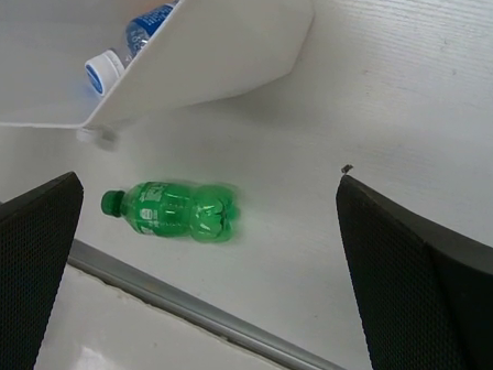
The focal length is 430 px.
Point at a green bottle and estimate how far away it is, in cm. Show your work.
Position in the image: (157, 208)
Endpoints: (167, 236), (170, 183)
Apparent size = √((170 − 167)² + (236 − 183)²) = 53 px
Real size ≈ 5.6 cm
Depth = focal length × real size ÷ apparent size = 430 × 5.6 ÷ 53 = 45.4 cm
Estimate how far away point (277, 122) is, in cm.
45.7
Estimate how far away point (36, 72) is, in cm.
33.4
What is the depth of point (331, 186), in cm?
43.7
